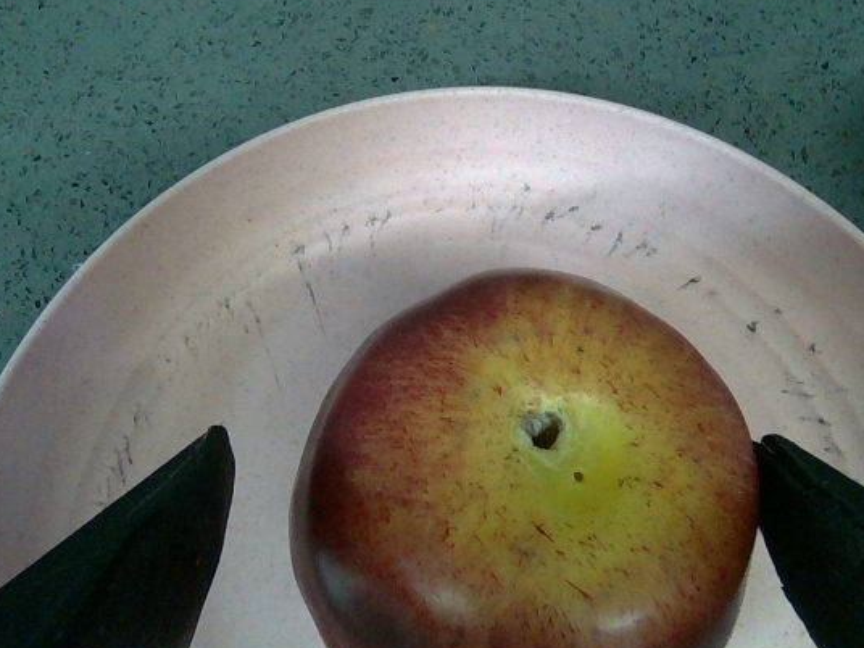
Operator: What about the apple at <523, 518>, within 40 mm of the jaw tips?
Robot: yep
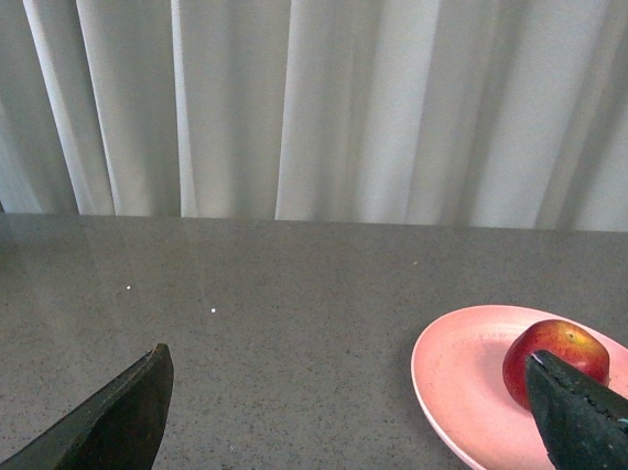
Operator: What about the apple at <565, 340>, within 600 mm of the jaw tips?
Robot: yep
